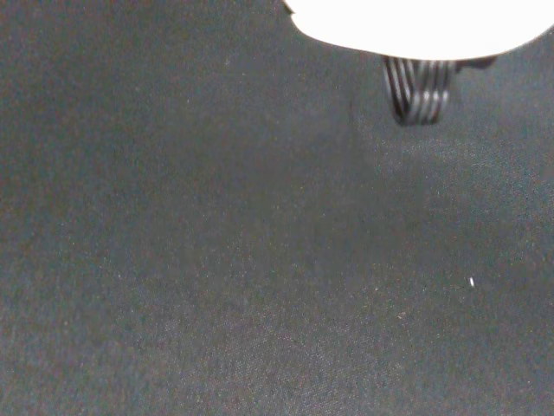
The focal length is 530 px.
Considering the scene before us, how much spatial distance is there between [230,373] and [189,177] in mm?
77

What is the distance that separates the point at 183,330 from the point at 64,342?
0.05m

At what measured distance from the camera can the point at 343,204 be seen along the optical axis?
8.15 inches

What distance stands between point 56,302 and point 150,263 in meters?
0.04

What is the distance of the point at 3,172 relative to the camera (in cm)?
20.8

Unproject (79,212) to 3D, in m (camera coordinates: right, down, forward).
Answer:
(-0.078, 0.002, 0.207)

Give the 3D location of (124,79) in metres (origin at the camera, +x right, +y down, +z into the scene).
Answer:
(-0.061, -0.051, 0.210)

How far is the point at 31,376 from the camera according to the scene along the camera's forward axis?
0.20m

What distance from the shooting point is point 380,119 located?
0.684 feet

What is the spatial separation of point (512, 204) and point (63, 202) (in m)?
0.17

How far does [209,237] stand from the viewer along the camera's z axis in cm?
20.7

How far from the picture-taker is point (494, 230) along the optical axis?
20.6 cm

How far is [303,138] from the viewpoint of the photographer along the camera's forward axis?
20.8 centimetres

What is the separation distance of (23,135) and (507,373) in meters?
0.21

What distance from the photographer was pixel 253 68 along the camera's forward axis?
21.0 centimetres

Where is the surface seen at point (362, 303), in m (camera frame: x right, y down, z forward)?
(0.032, 0.037, 0.205)

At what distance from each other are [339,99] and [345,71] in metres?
0.01

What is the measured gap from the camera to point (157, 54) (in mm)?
211
